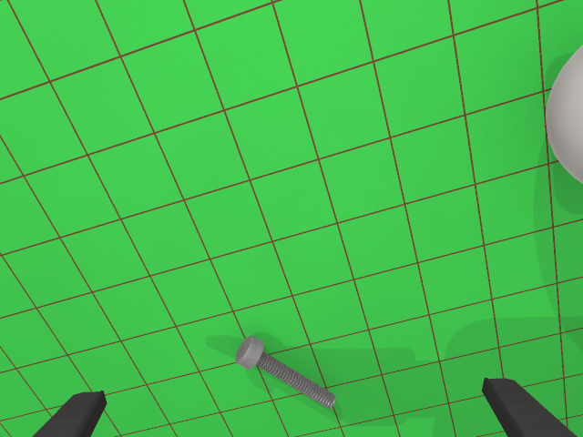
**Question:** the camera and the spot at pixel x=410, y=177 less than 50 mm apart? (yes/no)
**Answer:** no

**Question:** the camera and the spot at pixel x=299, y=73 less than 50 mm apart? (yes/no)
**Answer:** no

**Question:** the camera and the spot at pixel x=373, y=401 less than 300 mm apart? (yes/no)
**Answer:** yes

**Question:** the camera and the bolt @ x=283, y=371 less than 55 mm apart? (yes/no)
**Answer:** no

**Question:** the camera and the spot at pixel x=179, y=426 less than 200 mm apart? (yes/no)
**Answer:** yes

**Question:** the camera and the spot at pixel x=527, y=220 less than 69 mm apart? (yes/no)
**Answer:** no

